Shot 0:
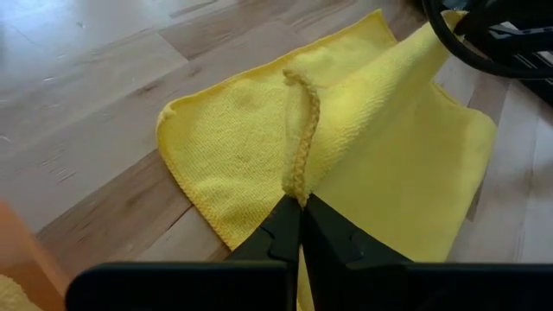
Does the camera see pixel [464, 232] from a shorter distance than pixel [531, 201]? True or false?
True

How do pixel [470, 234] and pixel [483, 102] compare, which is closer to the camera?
Pretty sure it's pixel [470, 234].

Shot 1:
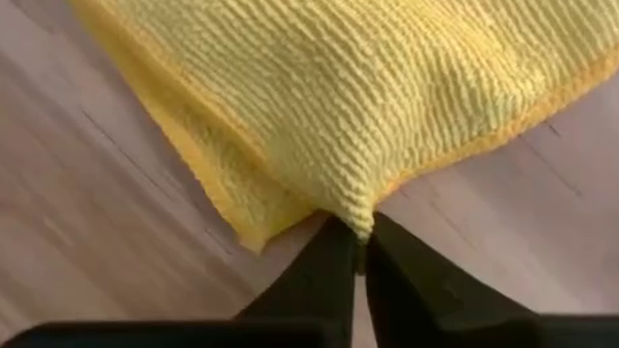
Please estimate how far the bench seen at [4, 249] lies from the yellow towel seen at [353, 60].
Approximately 3.7 in.

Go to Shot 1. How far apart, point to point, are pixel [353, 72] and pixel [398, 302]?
I'd say 1.8 in.

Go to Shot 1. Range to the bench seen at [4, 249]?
The camera is 4.1 in from the bench seen at [4, 249].

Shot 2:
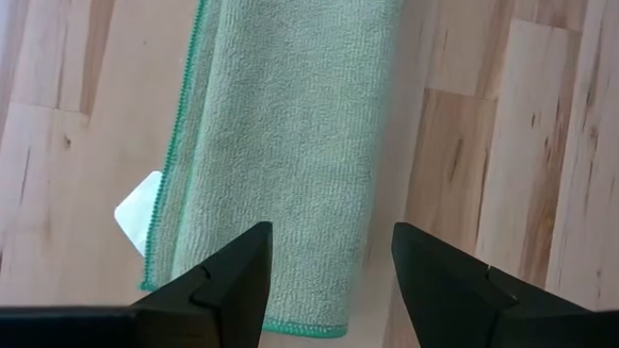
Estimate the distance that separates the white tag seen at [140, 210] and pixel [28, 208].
Best guess: 2.3 in.

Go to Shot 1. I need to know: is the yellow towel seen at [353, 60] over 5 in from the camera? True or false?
False

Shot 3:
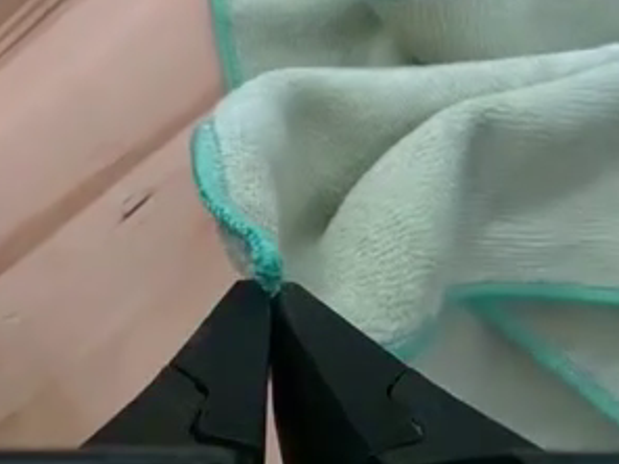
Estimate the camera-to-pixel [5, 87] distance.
9.4 in from the camera.

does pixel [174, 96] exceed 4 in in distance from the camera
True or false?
True

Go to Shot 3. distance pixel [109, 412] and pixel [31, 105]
It comes to 4.7 in.

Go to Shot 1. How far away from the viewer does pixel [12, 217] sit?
Approximately 4.1 in.

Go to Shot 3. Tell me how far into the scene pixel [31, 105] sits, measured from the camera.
Pixel [31, 105] sits about 9.4 in away.

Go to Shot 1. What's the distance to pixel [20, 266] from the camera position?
Estimated at 4.2 in.

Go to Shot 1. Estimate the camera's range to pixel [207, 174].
4.0 in, roughly.

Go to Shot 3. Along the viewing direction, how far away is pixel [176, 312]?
9.9 in or so.

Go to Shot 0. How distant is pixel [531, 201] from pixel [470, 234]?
They're about 4.3 in apart.

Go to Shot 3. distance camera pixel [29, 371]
Somewhere near 9.7 in.

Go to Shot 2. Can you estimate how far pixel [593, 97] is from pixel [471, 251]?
About 4.5 in, straight-line.

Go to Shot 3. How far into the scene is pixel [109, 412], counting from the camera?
9.9 in, roughly.

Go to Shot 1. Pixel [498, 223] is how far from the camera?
Its depth is about 4.1 in.

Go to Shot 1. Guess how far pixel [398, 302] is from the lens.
I'd say 2.9 in.

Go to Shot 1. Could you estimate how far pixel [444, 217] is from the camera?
4.1 in, roughly.

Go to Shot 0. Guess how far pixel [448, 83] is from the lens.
It's about 13.1 in away.

